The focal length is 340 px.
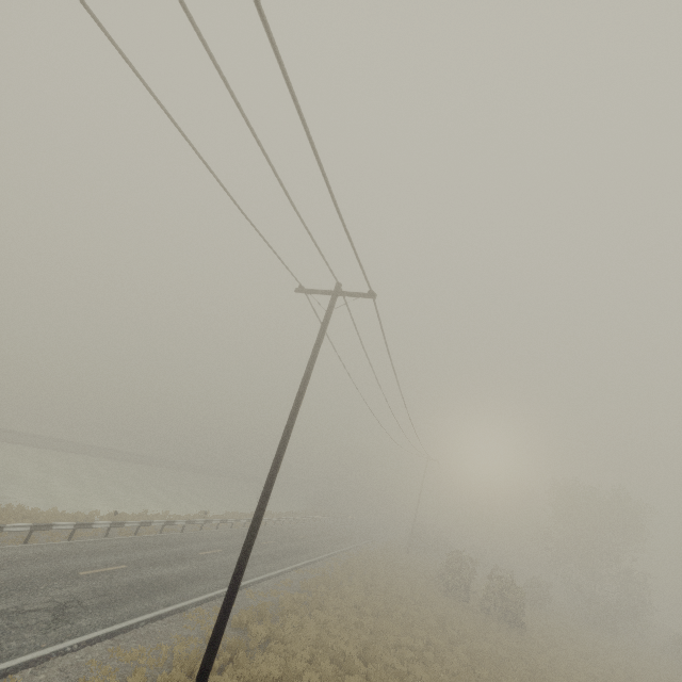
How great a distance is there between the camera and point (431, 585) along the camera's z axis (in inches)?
1134

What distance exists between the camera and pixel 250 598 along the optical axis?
54.7ft

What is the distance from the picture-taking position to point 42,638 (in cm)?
952

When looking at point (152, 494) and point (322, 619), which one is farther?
point (152, 494)

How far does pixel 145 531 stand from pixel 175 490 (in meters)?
23.5

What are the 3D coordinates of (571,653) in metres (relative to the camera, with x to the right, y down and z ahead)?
(15.11, 20.48, 22.33)

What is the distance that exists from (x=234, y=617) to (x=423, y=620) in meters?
13.0

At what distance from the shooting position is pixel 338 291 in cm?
1121

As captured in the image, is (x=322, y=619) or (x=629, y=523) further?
(x=629, y=523)

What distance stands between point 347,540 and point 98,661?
33293mm

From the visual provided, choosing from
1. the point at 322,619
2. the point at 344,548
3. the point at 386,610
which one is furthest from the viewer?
the point at 344,548

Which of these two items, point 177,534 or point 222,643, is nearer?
point 222,643

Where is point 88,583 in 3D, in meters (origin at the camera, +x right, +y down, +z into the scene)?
(-9.58, 9.21, 12.96)

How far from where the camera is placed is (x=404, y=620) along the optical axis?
19.4 m

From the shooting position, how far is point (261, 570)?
2045 cm

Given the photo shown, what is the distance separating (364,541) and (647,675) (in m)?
26.2

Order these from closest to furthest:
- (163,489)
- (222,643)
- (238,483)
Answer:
(222,643)
(163,489)
(238,483)

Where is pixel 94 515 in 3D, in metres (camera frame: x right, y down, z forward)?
(-15.29, 10.80, 21.14)

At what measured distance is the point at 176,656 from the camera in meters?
10.4

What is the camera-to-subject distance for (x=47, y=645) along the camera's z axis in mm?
9375
